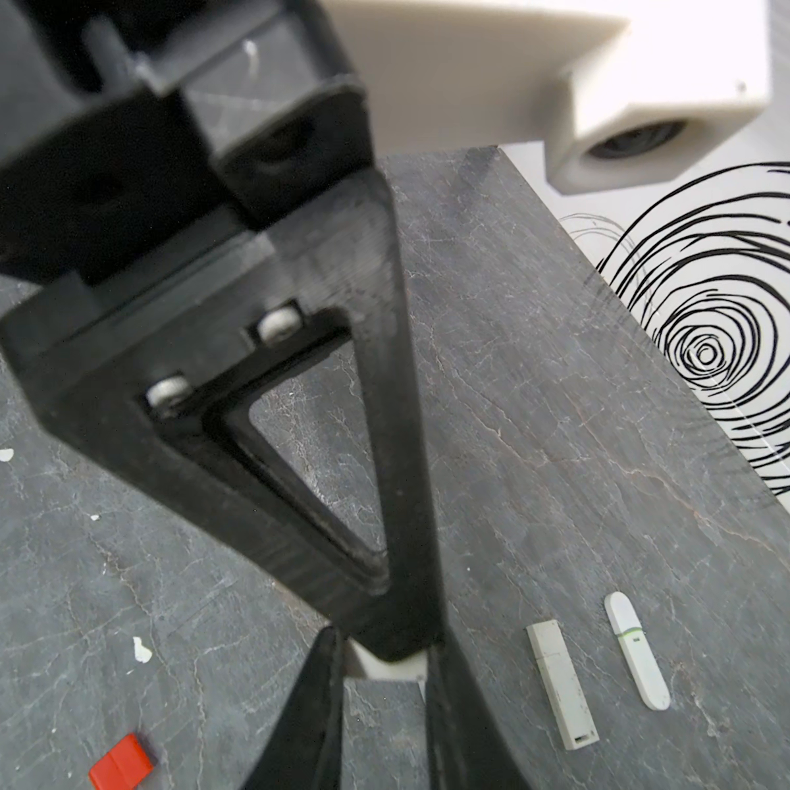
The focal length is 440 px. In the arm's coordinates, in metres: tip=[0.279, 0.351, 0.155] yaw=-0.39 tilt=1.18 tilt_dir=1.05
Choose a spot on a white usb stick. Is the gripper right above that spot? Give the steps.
White usb stick: at (578, 733)
Going straight down, the gripper lands at: (386, 645)
Offset right in the image ≈ 0.152 m
Offset up in the image ≈ 0.000 m
Image right, in the arm's axes = (cos(yaw), sin(yaw)) = (cos(-0.39), sin(-0.39)) = (0.925, -0.380)
Image up, in the arm's axes = (-sin(yaw), cos(yaw)) = (0.380, 0.925)
Move = offset right * image right + offset up * image up = 0.152 * (0.925, -0.380) + 0.000 * (0.380, 0.925) = (0.141, -0.058) m
Goal = tip + move = (0.279, 0.351) + (0.141, -0.058) = (0.420, 0.293) m
Length of the move = sqrt(0.141^2 + (-0.058)^2) = 0.152 m
Lined up (within 0.02 m)? 0.152 >= 0.02, so no
